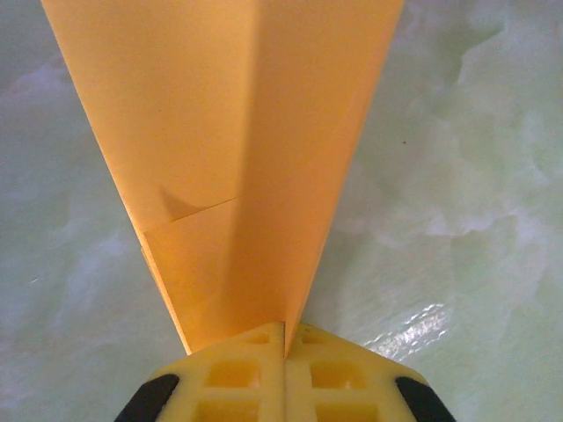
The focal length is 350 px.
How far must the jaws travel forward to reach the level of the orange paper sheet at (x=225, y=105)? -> 2.9 centimeters or so.
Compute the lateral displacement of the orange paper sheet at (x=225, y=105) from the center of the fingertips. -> 1.7 centimeters to the left or so.
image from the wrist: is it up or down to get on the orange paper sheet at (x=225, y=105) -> Shift up, then it points at the orange paper sheet at (x=225, y=105).
